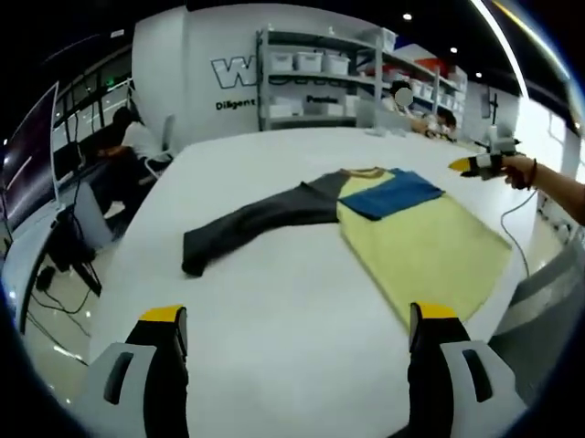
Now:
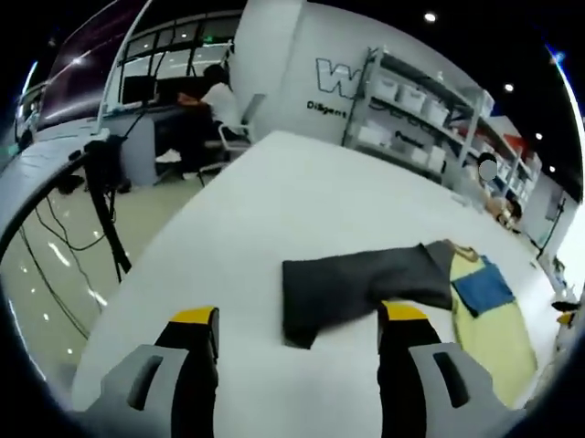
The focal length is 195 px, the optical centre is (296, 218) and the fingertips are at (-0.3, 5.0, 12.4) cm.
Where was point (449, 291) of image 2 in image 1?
[334, 207]
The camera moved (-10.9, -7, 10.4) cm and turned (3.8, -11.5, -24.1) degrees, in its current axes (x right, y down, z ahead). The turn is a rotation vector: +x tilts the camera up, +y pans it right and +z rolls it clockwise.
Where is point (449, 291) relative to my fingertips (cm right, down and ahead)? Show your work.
Match in image 1: (334, 207)
Lens distortion: too large to triangulate
Depth by eye ≈ 21.9 cm
Right of the camera ≈ 24.0 cm
Down from the camera ≈ 11.5 cm
Offset = (right, down, depth) − fingertips = (24.0, 11.5, 21.9) − (-0.3, 5.0, 12.4) = (24.3, 6.5, 9.5) cm
Would closing now pinch that exact spot? no
